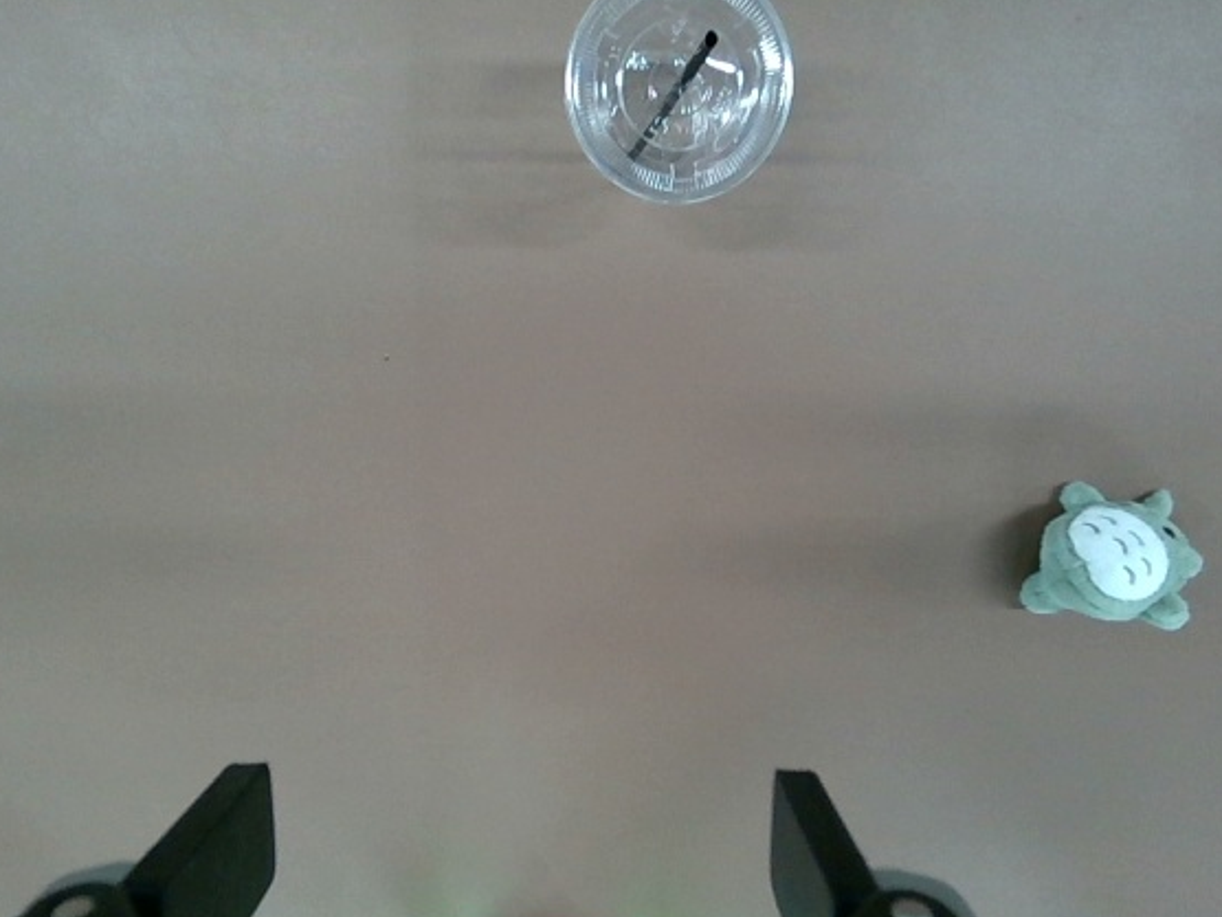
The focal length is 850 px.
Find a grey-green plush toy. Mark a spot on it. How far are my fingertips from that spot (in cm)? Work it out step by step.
Where the fingertips would meet: at (532, 790), depth ≈ 16.4 cm
Grey-green plush toy: at (1117, 564), depth ≈ 51.4 cm
Forward = object depth - fingertip depth = 51.4 - 16.4 = 35.0 cm
Right of the fingertips ≈ 33.4 cm
Down from the fingertips ≈ -0.9 cm
Distance = √(forward² + right² + down²) = √(35.0² + 33.4² + (-0.9)²) = 48.4 cm
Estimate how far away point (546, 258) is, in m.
0.520
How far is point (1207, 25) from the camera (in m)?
0.484
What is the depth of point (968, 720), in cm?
62.0
